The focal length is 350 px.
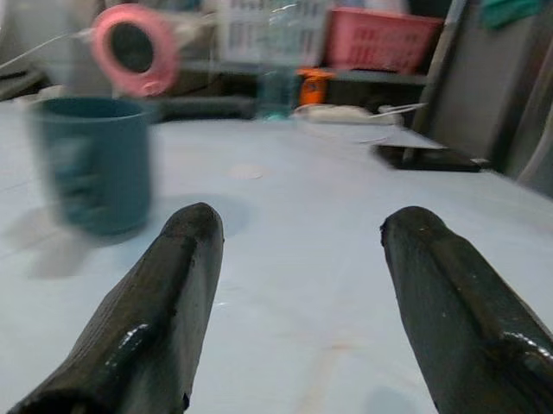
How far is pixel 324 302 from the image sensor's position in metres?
0.221

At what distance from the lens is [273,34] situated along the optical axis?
670 mm

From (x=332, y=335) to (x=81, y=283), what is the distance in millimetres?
157

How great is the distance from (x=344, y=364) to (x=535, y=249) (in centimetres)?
23.6

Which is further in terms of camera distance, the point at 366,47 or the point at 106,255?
the point at 366,47

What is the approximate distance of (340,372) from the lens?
0.177 metres

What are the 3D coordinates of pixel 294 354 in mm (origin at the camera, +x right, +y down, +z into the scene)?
(10, 82, 185)

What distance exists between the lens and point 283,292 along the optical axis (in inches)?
8.91

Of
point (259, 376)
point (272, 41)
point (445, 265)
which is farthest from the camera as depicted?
point (272, 41)

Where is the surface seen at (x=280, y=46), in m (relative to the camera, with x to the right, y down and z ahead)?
(0.008, -0.291, 0.658)

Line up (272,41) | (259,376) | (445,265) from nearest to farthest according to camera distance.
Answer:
(445,265)
(259,376)
(272,41)

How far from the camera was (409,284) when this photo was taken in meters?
0.084

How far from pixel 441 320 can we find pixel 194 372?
54 millimetres

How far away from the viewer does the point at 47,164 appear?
0.221 metres

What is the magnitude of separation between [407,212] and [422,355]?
36 mm

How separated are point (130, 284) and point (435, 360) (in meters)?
0.062

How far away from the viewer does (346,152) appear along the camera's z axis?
0.518 m

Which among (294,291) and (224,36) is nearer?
(294,291)

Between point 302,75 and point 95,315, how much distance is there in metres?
0.689

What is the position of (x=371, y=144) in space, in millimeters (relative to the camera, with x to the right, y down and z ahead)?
(157, -92, 570)

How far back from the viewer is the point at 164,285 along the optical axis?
6.2 cm

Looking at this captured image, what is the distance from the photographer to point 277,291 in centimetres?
22.8

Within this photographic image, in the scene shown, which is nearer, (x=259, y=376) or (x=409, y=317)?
(x=409, y=317)
